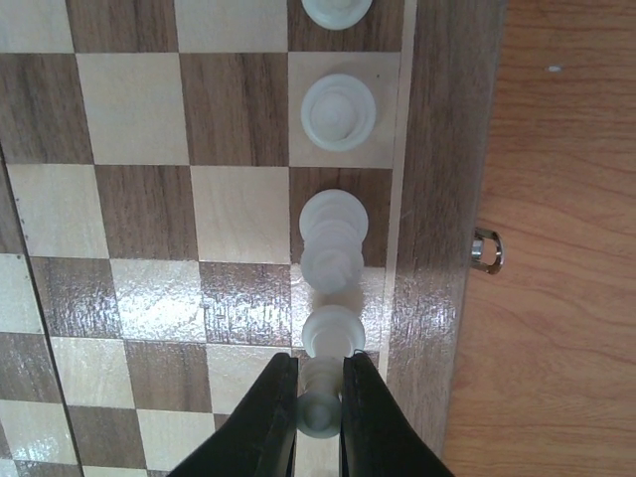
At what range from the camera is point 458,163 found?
0.110m

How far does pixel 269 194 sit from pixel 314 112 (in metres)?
0.028

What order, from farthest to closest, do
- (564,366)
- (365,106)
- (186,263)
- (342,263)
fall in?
(564,366), (186,263), (365,106), (342,263)

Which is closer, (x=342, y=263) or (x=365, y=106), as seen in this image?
(x=342, y=263)

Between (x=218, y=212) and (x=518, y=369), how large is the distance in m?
0.134

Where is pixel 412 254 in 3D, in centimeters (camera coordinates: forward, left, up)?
(12.0, -2.9, -0.5)

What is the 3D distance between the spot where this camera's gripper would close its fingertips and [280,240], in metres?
0.044

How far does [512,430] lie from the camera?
0.168m

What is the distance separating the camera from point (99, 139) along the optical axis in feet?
0.374

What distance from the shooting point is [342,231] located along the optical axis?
0.088 m

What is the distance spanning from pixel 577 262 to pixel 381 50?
0.106m

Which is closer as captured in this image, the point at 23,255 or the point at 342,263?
the point at 342,263

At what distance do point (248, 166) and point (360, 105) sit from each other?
36 mm

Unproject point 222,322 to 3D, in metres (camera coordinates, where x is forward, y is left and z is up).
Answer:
(0.132, 0.033, -0.029)

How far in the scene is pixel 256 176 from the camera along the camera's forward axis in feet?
0.377

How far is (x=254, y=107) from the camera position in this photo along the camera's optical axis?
0.109 metres

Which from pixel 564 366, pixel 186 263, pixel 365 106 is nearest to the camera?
pixel 365 106

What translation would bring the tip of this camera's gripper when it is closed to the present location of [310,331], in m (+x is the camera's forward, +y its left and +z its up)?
(0.015, 0.003, 0.007)

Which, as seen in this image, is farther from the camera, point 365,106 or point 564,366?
point 564,366

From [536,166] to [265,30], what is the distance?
9.8 centimetres

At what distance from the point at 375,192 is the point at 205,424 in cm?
10.8

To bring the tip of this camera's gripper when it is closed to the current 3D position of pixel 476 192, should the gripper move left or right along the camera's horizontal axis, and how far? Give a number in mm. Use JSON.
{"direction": "right", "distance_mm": 45}

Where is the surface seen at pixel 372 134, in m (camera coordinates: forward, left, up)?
(0.109, -0.015, 0.029)

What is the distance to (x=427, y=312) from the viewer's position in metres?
0.126

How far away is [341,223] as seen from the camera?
9.1cm

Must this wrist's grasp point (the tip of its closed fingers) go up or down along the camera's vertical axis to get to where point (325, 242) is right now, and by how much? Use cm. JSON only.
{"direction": "up", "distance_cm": 3.3}

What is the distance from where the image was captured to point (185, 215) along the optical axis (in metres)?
0.120
